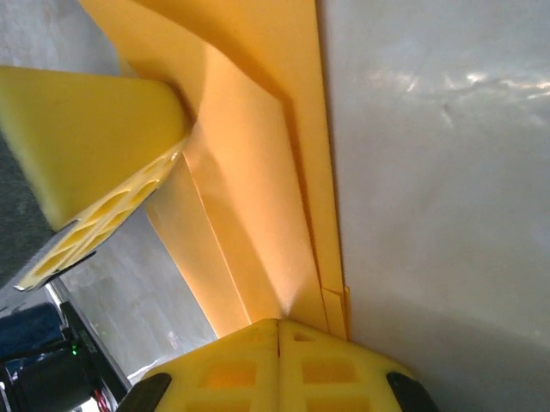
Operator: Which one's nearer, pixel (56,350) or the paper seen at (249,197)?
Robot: the paper seen at (249,197)
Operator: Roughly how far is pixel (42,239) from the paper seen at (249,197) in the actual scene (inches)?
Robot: ~1.7 in
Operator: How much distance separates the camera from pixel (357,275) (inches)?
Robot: ~2.7 in
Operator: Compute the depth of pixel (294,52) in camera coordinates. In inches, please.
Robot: ~2.5 in
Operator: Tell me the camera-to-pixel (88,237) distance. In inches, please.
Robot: ~3.4 in
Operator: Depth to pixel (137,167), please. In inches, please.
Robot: ~2.9 in
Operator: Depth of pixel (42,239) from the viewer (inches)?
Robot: ~2.4 in
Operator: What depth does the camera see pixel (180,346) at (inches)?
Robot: ~6.3 in
